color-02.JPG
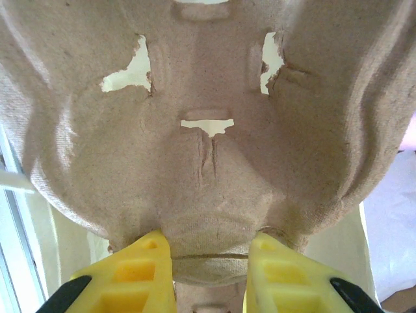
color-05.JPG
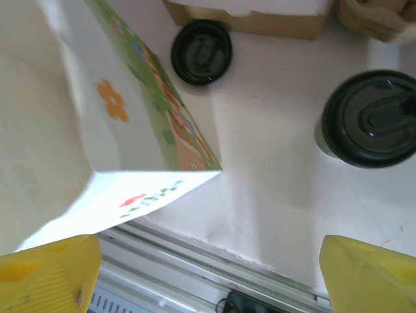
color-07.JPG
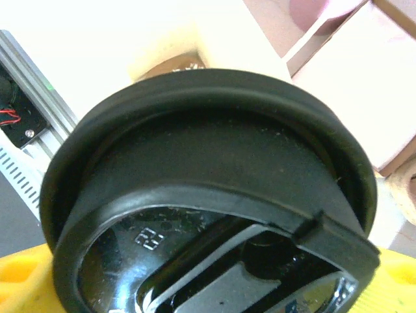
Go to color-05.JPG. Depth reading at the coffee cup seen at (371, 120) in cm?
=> From where the picture was taken, the coffee cup seen at (371, 120) is about 21.8 centimeters away.
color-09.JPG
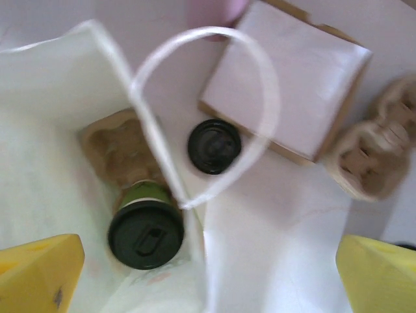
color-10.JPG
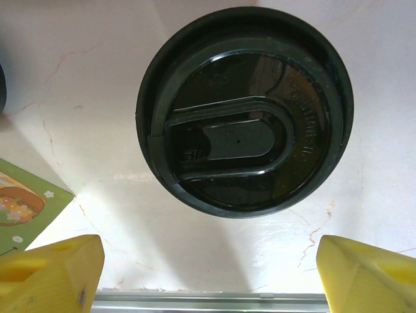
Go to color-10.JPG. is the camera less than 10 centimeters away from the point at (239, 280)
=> No
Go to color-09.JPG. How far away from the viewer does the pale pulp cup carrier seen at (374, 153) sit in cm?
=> The depth of the pale pulp cup carrier seen at (374, 153) is 40.7 centimeters.
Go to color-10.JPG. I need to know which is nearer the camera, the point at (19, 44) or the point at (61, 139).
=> Checking the point at (19, 44) against the point at (61, 139), the one with less depth is the point at (19, 44).
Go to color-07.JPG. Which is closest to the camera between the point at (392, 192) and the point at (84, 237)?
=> Comparing the point at (392, 192) and the point at (84, 237), the smaller distance from the camera belongs to the point at (84, 237).
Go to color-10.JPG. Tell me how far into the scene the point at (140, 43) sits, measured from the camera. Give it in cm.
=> Judging by eye, the point at (140, 43) is 19.6 centimeters from the camera.
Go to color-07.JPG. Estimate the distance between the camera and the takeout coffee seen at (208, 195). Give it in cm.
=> The takeout coffee seen at (208, 195) lies at roughly 4.9 centimeters from the camera.
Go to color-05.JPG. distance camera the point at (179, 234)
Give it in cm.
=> Seen from the camera, the point at (179, 234) lies at a depth of 37.4 centimeters.
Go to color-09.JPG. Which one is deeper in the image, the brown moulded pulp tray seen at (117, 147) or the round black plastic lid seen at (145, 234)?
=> In terms of distance to the camera, between the round black plastic lid seen at (145, 234) and the brown moulded pulp tray seen at (117, 147) the larger belongs to the brown moulded pulp tray.
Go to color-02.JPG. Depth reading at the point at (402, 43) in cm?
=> The distance between the camera and the point at (402, 43) comes out to 5.6 centimeters.
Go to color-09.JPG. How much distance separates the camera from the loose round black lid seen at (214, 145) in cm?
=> From the lens, the loose round black lid seen at (214, 145) is about 43.0 centimeters away.
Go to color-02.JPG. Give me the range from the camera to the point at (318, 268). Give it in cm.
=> Looking through the camera, the point at (318, 268) is about 6.7 centimeters away.
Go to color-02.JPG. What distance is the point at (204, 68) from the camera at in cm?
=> From where the picture was taken, the point at (204, 68) is about 9.4 centimeters away.
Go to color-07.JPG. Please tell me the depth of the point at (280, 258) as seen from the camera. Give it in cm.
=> Judging by eye, the point at (280, 258) is 6.5 centimeters from the camera.
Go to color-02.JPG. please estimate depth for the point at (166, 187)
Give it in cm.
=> The point at (166, 187) lies at roughly 8.9 centimeters from the camera.
